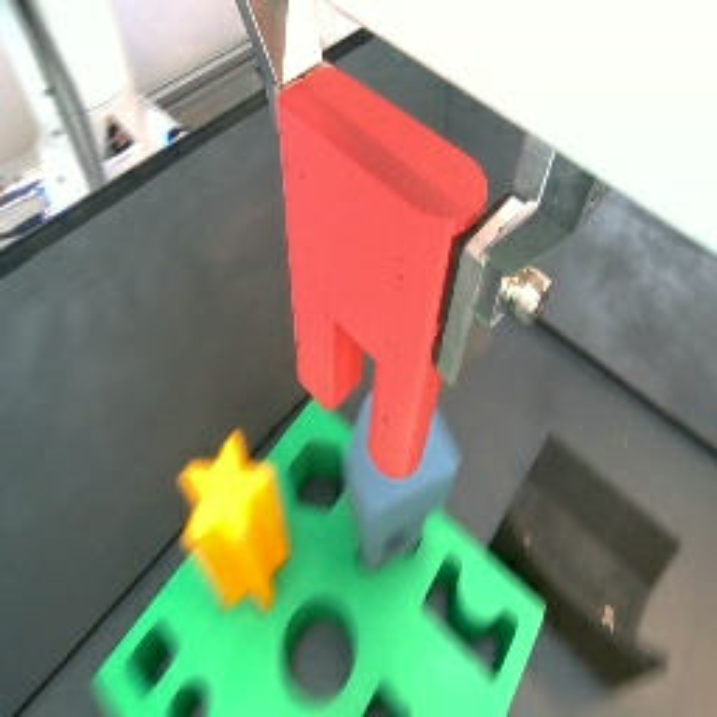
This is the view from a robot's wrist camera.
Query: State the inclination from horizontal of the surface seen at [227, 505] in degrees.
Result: 1
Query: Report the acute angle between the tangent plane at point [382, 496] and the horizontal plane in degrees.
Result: 2
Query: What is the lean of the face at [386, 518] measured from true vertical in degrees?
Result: 0
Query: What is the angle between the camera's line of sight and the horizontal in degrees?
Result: 52
